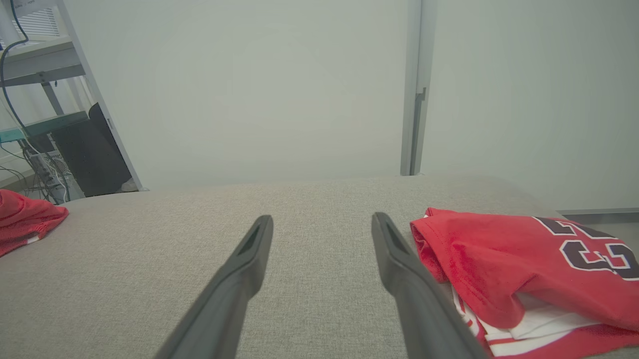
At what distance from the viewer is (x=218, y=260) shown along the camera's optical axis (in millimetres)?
307

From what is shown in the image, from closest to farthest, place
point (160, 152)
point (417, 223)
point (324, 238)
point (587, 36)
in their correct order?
point (417, 223) → point (324, 238) → point (587, 36) → point (160, 152)

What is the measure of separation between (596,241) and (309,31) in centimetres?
71.4

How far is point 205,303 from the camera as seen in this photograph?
0.065m

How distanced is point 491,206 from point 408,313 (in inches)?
15.34

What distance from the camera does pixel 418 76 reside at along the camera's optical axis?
26.71 inches

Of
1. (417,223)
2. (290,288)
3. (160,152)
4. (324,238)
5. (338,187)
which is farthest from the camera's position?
(160,152)

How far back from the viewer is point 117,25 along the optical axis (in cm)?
68.1

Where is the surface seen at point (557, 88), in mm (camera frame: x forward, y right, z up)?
(650, 658, 306)

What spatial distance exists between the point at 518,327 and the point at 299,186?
0.384 metres

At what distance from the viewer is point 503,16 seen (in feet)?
1.938

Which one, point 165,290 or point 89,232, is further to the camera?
point 89,232

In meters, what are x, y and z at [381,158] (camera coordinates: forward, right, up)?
(0.796, 0.202, 0.130)

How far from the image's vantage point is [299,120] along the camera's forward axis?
0.763m

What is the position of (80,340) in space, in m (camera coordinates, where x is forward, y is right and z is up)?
(0.232, -0.237, -0.141)

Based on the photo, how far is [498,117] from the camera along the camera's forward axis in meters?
0.703

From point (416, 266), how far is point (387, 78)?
72.5cm

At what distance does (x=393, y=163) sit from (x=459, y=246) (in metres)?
0.571

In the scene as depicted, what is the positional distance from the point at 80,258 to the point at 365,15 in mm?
775

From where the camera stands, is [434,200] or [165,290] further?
[434,200]

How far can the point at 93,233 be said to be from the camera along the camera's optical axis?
0.395 metres

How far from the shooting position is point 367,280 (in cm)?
26.1

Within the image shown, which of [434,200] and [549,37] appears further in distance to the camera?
[549,37]
